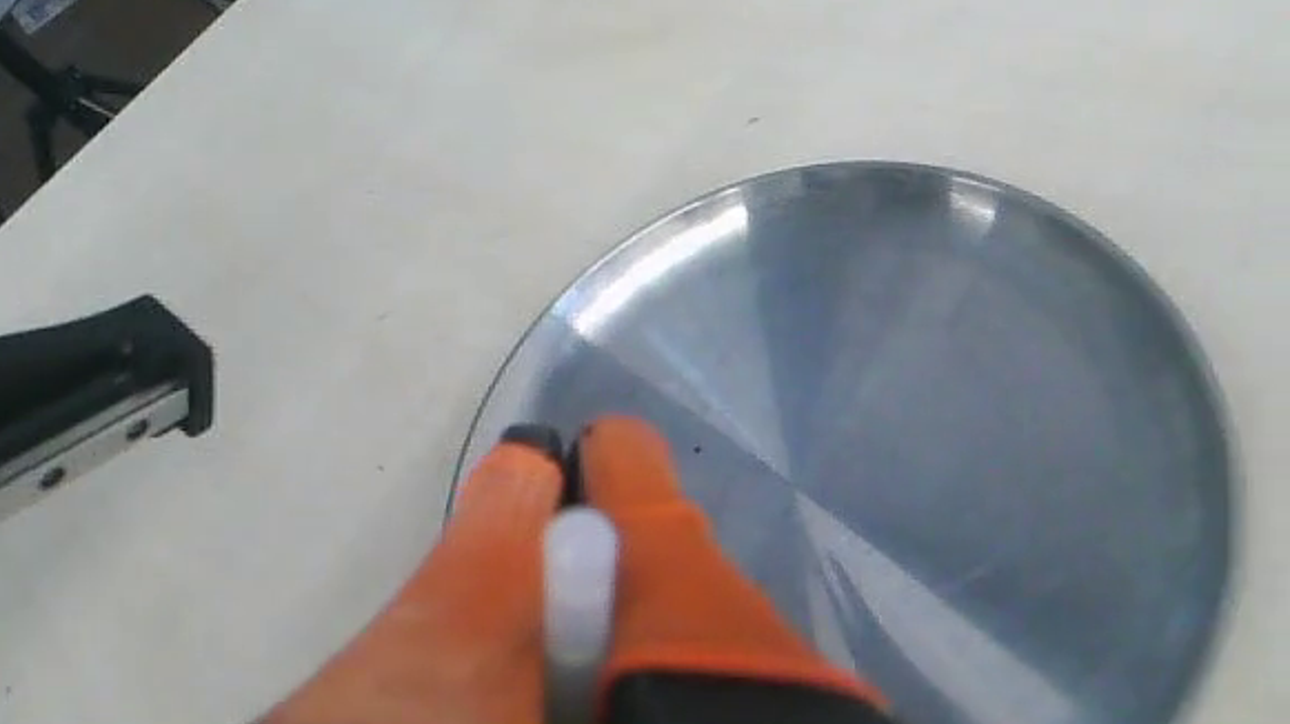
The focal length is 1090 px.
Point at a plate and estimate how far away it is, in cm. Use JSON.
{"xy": [980, 396], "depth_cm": 35.0}
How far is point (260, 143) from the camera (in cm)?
68.7
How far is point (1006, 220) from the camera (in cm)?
37.9
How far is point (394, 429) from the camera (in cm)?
47.2
